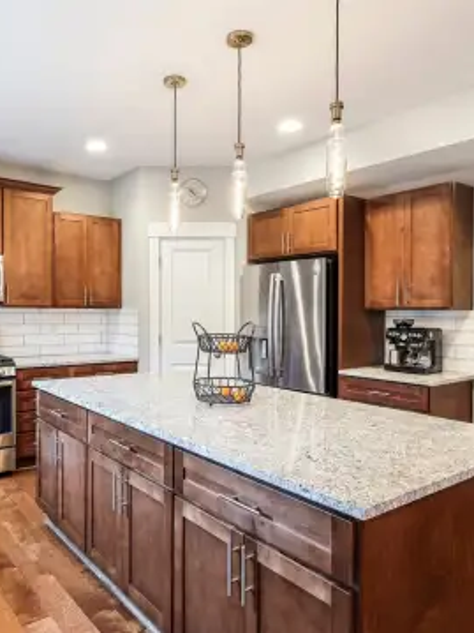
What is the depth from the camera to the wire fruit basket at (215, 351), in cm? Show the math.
Edge pixels: (244, 323), (244, 403)
True size parallel to the image plane ≈ 36.8 cm
Size in the image = 403 - 323 = 80 px
Focal length ≈ 520 px
Depth = focal length · true size / size in the image = 520 · 36.8 / 80 = 239.2 cm
